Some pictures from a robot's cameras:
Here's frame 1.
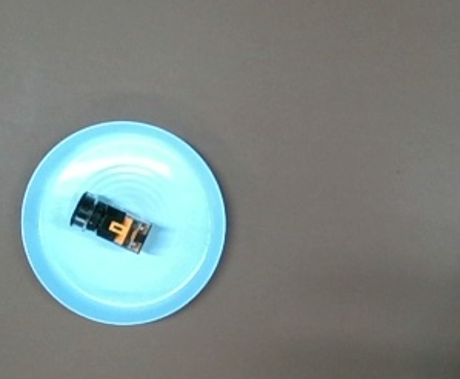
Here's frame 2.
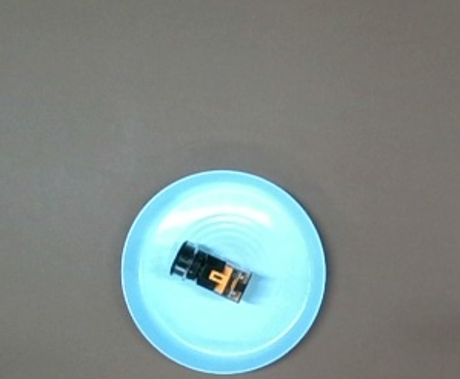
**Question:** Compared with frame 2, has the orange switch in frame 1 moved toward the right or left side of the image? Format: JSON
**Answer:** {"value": "left"}

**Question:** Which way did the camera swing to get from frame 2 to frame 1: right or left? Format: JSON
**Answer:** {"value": "right"}

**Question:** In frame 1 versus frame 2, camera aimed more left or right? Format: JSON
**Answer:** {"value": "right"}

